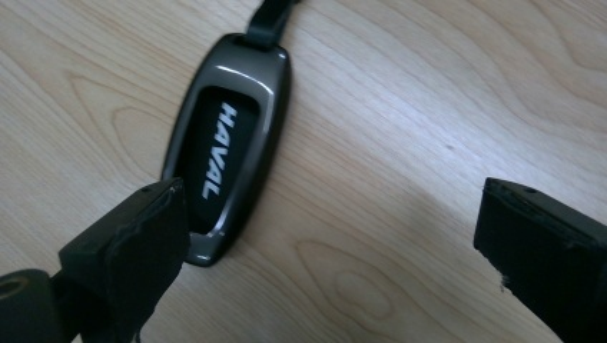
How far is the key fob @ column 228, row 143 from me, looking through this camera in inches?
About 4.7 inches
Is point column 202, row 66 more than 3 inches from where the picture was taken?
Yes
Give the depth of the dark strap @ column 271, row 20 relative to the camera. (in inches)
About 4.7 inches
the depth at point column 433, row 47 in inches?
About 4.9 inches
From the camera's point of view, is point column 534, row 143 or point column 106, row 222 farther away?
Point column 534, row 143
Identify whichever of point column 85, row 63 and point column 504, row 50 lies farther from the camera.
Point column 85, row 63
